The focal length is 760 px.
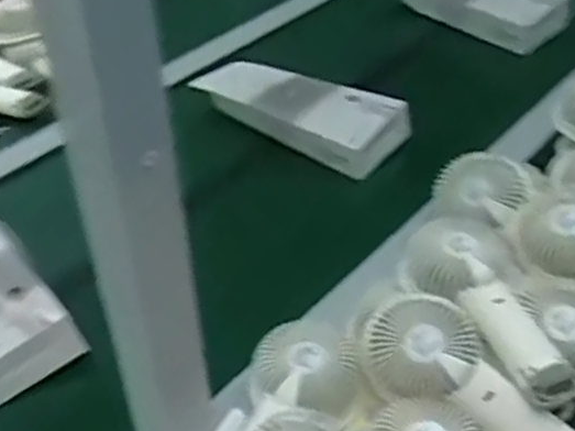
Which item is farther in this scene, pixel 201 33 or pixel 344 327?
pixel 201 33

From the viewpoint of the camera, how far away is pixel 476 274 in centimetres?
59.5

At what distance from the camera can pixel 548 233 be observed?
623mm

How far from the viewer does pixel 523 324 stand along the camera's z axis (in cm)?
57.2

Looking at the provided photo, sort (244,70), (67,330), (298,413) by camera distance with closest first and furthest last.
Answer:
(298,413)
(67,330)
(244,70)

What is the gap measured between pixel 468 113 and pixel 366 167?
420 millimetres

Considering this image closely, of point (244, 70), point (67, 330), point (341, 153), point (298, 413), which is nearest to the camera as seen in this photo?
point (298, 413)

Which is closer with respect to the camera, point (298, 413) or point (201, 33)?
point (298, 413)

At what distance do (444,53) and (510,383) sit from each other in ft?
2.201

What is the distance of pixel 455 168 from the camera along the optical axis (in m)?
0.697

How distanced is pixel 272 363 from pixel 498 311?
174 millimetres

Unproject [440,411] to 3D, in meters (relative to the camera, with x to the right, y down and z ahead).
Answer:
(0.110, 0.142, 0.559)

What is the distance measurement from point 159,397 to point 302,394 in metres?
0.109

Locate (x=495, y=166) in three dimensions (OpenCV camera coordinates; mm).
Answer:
(190, -45, 703)

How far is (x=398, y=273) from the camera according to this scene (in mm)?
640

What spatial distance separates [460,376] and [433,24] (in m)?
0.665

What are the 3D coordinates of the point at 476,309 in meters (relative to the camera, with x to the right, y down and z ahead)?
(0.143, 0.071, 0.583)

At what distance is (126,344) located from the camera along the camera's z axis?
18.96 inches

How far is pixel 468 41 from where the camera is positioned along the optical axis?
1054 millimetres

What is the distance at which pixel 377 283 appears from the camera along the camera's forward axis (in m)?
0.656

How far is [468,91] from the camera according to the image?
1.148m

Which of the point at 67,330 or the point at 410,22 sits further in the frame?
the point at 410,22

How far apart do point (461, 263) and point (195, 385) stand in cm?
22.9
